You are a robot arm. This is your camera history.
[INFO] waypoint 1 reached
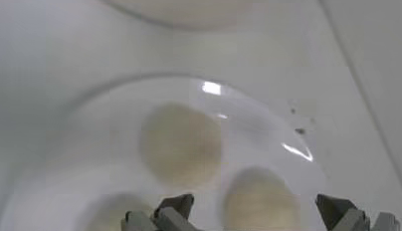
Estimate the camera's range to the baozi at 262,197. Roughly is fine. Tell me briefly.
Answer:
13 inches or so.
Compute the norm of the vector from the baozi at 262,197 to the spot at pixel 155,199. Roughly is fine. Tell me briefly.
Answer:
4 inches or so.
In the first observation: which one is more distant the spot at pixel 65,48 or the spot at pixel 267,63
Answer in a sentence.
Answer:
The spot at pixel 267,63 is further away.
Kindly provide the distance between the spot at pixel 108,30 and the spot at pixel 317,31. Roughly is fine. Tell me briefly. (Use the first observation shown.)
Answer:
Approximately 11 inches.
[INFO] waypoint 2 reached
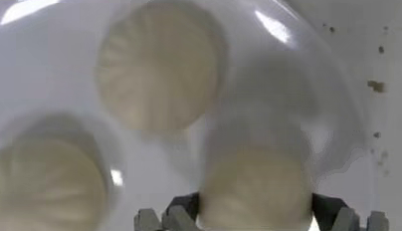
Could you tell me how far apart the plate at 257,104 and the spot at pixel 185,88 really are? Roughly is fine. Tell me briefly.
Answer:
Estimated: 2 inches.
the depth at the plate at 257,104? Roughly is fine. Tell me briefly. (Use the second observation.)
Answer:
Maybe 9 inches.
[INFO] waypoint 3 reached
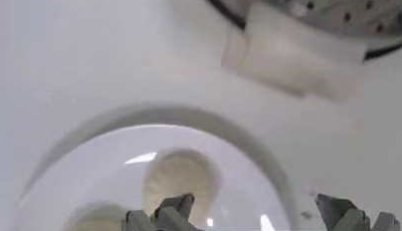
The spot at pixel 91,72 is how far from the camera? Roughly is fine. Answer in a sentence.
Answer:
It's roughly 15 inches from the lens.
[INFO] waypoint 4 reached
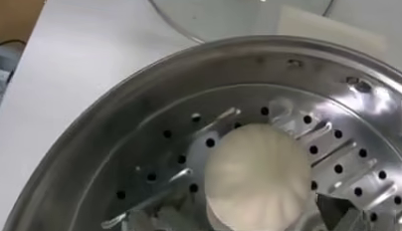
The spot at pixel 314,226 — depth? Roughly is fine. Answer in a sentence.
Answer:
It's roughly 9 inches from the lens.
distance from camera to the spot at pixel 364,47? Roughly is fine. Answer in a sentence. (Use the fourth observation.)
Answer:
That's 8 inches.
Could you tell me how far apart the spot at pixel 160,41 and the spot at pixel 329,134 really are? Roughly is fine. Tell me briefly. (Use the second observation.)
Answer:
Around 5 inches.
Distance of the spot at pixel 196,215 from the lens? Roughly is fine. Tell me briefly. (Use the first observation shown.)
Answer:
Around 12 inches.
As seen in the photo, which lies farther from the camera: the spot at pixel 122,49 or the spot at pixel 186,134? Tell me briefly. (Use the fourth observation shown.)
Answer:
The spot at pixel 122,49.
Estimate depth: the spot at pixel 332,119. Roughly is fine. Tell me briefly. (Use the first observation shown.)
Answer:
Somewhere near 16 inches.
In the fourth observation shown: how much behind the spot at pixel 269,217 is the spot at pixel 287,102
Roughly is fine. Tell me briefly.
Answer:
2 inches, approximately.
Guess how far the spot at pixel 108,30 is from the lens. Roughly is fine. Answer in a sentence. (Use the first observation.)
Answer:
Its depth is about 14 inches.
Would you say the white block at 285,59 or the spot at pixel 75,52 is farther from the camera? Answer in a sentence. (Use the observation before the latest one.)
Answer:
The more distant is the spot at pixel 75,52.
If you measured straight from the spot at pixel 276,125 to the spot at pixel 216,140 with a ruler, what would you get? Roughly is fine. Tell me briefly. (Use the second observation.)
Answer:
roughly 2 inches
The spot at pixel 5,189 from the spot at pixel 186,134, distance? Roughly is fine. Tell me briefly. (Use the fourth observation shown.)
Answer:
Close to 10 inches.
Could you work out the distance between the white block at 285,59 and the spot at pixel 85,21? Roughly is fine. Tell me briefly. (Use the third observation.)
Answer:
10 inches or so.
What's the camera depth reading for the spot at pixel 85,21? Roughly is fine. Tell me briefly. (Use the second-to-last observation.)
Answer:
Roughly 15 inches.
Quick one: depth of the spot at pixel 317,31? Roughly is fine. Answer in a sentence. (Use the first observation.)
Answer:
It's 18 inches away.
